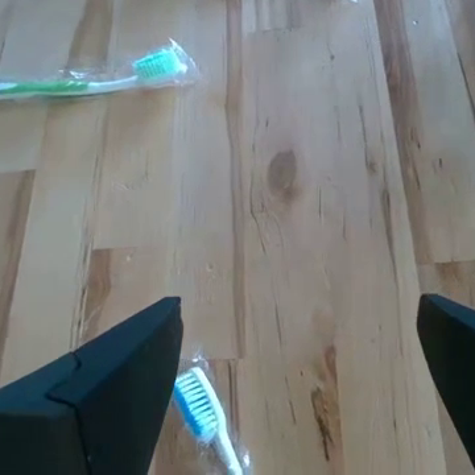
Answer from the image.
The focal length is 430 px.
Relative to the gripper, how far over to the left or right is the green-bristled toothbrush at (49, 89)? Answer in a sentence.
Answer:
I'd say 6.1 in to the left.
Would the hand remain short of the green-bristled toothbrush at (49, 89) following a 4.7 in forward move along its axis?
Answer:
yep
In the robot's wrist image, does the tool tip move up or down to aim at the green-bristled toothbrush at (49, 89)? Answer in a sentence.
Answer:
Move up in the image.
